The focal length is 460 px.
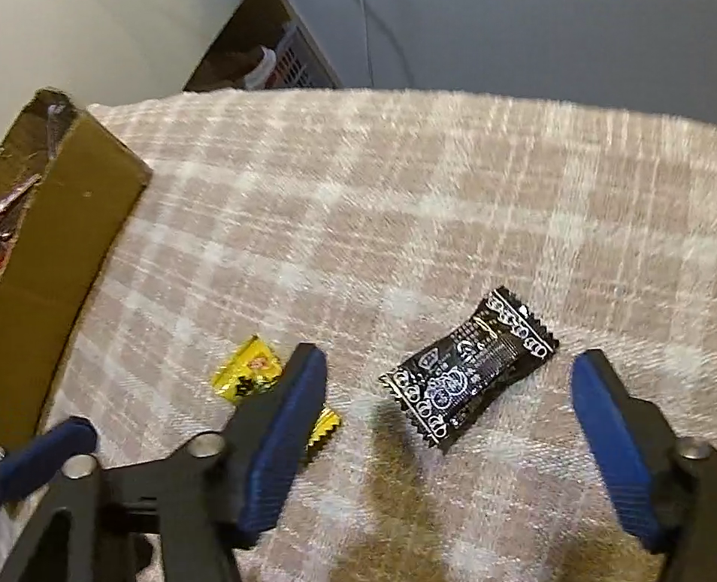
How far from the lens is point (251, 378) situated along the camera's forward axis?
0.536ft

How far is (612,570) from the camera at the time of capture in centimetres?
9.9

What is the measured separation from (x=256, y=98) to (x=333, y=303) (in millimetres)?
132

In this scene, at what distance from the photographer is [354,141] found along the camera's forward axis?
0.621 feet

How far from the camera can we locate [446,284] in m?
0.150

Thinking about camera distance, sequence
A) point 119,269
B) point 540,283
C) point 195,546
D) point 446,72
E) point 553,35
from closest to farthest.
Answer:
point 195,546
point 540,283
point 119,269
point 553,35
point 446,72

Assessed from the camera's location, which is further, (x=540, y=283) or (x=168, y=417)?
(x=168, y=417)

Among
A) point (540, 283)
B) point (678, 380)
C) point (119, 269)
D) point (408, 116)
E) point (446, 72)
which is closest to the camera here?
point (678, 380)

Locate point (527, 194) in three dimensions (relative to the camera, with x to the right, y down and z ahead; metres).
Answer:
(0.057, -0.032, 0.148)

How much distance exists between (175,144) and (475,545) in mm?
245

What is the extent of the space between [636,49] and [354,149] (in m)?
0.521

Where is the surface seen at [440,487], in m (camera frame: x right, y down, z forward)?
(0.022, 0.060, 0.130)

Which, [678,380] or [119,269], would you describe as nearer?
[678,380]

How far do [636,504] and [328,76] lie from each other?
32.50 inches

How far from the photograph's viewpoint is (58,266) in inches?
8.48

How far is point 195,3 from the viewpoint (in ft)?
1.562

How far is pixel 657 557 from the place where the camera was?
0.094m

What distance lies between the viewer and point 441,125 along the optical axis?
0.566ft

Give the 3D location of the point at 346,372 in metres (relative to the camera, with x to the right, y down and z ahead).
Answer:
(-0.004, 0.027, 0.156)

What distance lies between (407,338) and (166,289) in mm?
124

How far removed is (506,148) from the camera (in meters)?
0.157

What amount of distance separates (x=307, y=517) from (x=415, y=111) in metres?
0.162

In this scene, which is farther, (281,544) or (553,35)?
(553,35)
